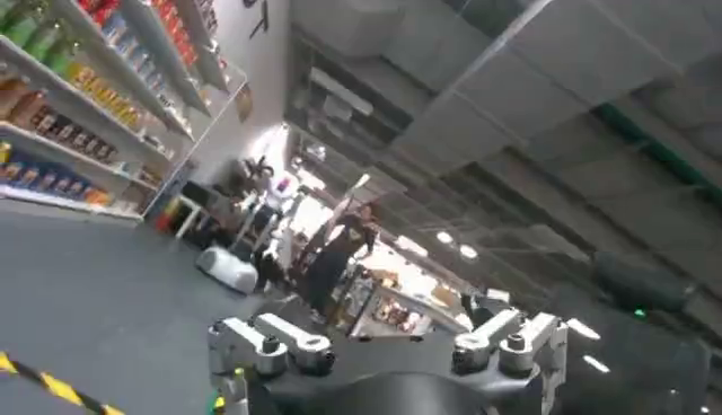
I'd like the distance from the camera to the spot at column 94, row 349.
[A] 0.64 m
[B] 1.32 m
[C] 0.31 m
B
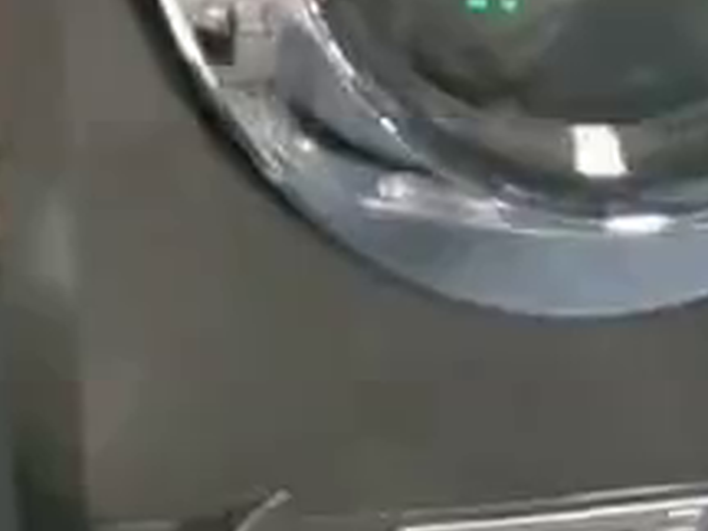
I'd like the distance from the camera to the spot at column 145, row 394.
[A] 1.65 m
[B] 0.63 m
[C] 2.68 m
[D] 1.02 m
B
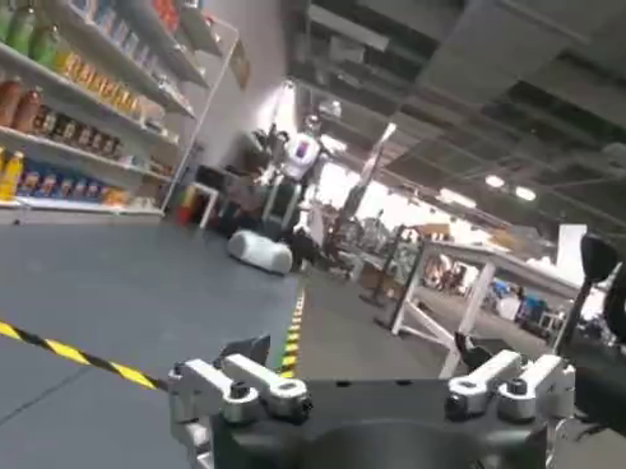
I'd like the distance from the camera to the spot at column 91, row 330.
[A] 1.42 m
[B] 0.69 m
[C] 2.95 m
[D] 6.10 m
A
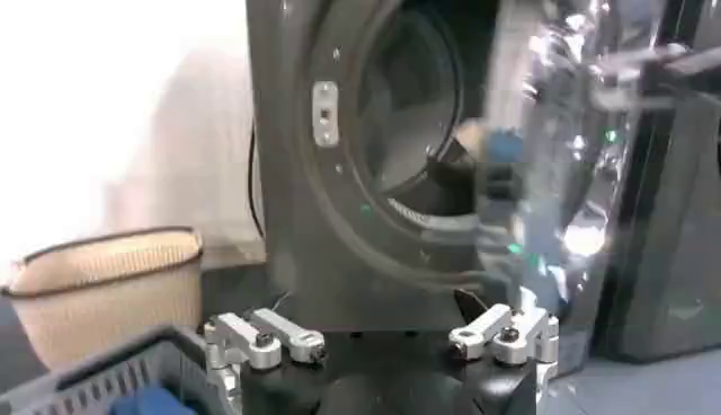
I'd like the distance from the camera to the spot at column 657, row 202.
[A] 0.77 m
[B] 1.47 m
A
